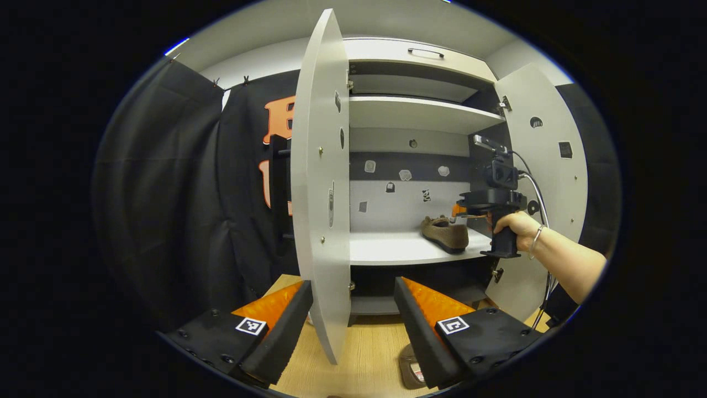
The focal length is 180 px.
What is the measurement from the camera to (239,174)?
813mm

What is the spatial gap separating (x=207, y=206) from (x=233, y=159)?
0.326 metres

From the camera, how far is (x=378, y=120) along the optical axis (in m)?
0.544

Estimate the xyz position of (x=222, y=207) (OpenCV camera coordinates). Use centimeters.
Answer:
(-69.6, 1.9, 76.1)

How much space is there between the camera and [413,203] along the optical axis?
70.3 cm

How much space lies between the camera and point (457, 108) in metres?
0.371

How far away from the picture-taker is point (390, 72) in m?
0.412

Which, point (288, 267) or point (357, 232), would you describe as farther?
point (288, 267)

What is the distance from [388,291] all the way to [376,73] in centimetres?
82.4

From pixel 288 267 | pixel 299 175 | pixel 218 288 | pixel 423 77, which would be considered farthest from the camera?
pixel 288 267

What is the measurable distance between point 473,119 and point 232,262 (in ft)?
4.311

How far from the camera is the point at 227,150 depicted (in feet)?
2.516

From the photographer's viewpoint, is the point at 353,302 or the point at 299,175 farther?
the point at 353,302

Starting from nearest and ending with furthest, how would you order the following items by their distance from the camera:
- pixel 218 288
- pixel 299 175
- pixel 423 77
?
pixel 299 175 → pixel 423 77 → pixel 218 288

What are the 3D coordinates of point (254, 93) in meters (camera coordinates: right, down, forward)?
(-0.585, -0.752, 0.731)

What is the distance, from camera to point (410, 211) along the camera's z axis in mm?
709

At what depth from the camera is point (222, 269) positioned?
69.6cm

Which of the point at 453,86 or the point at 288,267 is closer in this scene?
the point at 453,86

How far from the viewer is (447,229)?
469 millimetres

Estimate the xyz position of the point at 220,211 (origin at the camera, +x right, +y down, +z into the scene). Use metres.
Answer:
(-0.704, 0.045, 0.749)

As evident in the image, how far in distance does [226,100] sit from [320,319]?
1.294m

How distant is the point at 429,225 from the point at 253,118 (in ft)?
3.461

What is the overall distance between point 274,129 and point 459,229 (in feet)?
3.111
